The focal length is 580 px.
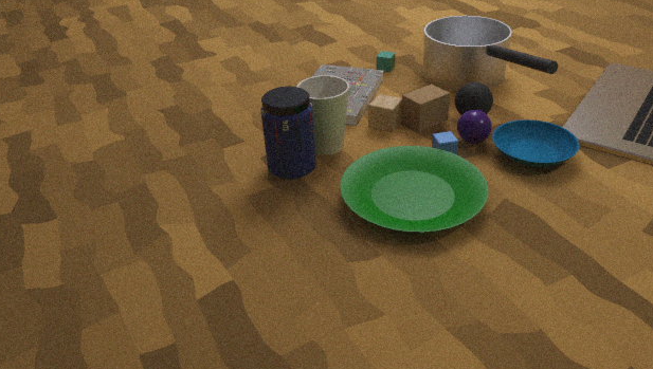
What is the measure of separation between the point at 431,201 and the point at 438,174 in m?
0.068

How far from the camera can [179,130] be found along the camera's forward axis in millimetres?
1059

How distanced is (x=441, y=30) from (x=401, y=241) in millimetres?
609

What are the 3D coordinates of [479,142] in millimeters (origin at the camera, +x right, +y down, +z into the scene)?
(255, -70, 956)

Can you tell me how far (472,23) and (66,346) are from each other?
972 mm

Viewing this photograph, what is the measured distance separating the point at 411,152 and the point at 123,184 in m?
0.467

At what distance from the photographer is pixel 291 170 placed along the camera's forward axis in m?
0.897

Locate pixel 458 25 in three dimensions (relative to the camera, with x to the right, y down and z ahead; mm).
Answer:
(282, -339, 1218)

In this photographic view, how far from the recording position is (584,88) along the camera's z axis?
111.8cm

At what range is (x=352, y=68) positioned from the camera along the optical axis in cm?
119.8

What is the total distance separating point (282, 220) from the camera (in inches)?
32.76

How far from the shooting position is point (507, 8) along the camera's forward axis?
1.499 m

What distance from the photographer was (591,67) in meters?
1.193

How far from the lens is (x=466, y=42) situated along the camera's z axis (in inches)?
48.71

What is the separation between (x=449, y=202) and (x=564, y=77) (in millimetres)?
501

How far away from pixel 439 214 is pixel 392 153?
0.152m

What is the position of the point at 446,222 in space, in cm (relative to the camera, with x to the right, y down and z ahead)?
(16.3, 5.2, 78.8)

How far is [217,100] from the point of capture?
114.9 cm
